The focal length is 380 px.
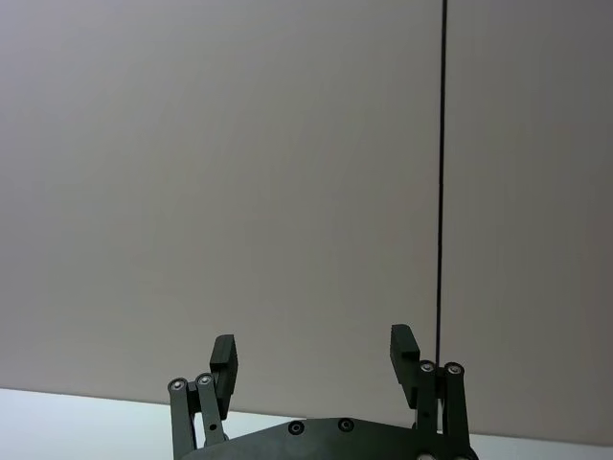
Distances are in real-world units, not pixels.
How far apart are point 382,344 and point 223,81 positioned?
33.3 cm

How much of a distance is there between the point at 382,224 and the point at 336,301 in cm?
10.4

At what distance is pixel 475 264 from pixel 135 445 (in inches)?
18.07

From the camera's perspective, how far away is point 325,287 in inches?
16.75

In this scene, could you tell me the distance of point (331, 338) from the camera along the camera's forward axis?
0.44m

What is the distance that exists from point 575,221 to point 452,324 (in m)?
0.15

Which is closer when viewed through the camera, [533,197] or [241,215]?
[533,197]

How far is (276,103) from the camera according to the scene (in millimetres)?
377

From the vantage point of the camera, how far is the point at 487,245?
0.37m

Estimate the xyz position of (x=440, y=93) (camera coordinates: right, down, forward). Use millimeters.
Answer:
(123, -125, 343)

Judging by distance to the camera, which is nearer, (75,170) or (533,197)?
(533,197)

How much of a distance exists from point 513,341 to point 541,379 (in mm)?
54

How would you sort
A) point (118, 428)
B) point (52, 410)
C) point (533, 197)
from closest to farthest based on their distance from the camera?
point (533, 197), point (118, 428), point (52, 410)

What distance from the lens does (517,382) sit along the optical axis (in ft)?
1.33

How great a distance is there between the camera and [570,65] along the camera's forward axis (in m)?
0.31

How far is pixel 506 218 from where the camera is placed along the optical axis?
14.17 inches

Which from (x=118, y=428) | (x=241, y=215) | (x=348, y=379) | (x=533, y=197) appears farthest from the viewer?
(x=118, y=428)

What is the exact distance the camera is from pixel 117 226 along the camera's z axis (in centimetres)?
46.2

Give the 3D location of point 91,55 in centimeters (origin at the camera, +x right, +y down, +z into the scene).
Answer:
(-23.0, -18.9, 40.3)

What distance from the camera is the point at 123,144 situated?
16.80 inches

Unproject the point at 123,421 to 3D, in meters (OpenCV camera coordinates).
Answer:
(-0.247, 0.259, 0.508)

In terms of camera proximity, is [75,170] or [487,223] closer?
[487,223]

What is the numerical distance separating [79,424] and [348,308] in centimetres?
40.2
